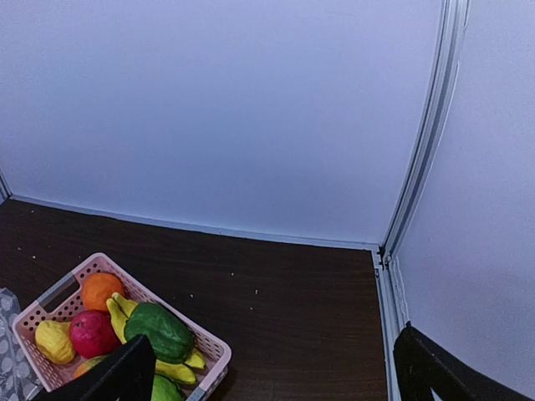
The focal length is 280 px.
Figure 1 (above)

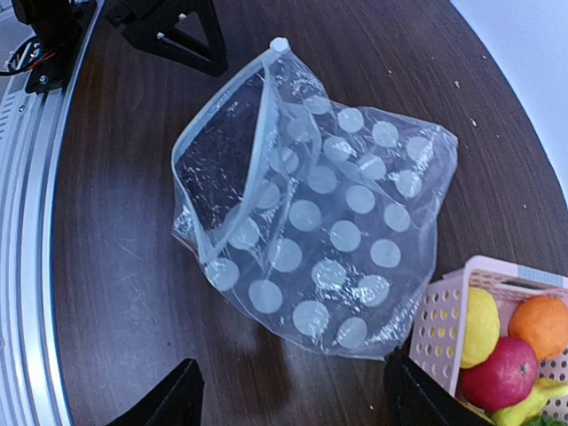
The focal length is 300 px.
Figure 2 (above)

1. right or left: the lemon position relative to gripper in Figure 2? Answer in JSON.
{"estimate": "right"}
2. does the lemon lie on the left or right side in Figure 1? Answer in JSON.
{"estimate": "left"}
